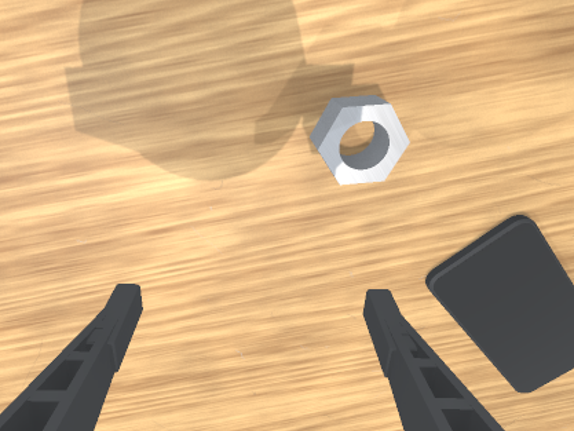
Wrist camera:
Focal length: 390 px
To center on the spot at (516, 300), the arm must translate right.
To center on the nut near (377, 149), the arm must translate right.
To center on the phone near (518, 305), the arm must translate right.
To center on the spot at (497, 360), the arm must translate right.
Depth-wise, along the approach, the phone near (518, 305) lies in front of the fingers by 9.9 centimetres.
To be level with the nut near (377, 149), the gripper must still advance 8.5 centimetres.
